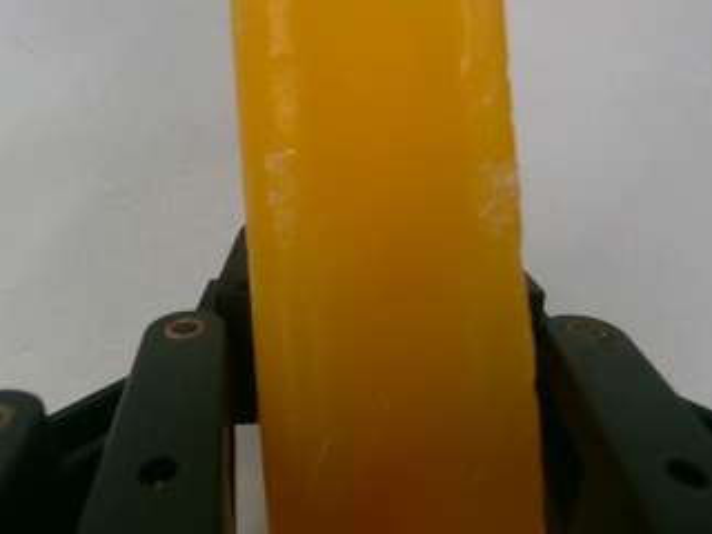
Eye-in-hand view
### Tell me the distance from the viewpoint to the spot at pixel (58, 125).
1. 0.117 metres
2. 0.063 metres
1

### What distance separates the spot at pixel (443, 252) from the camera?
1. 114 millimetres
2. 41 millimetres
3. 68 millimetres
3

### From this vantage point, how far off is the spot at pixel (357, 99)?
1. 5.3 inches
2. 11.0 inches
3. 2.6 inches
3

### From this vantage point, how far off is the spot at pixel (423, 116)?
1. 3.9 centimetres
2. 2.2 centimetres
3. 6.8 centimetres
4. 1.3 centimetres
3

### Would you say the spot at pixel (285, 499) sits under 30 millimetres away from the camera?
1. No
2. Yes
1

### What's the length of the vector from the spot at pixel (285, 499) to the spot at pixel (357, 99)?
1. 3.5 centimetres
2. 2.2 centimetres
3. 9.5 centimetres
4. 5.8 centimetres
4

